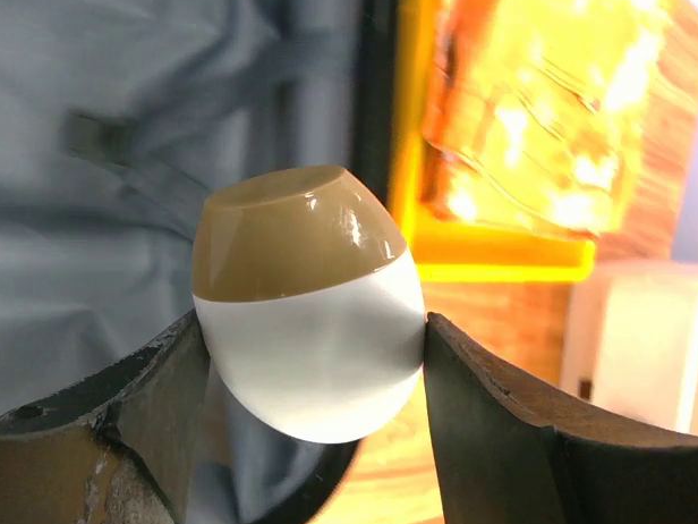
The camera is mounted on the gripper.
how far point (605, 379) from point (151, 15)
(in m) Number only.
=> 0.548
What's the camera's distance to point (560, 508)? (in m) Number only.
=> 0.066
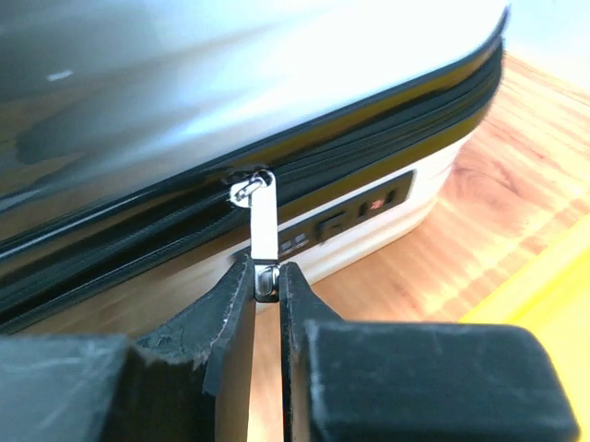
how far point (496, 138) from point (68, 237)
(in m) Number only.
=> 0.317
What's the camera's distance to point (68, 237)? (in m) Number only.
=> 0.125
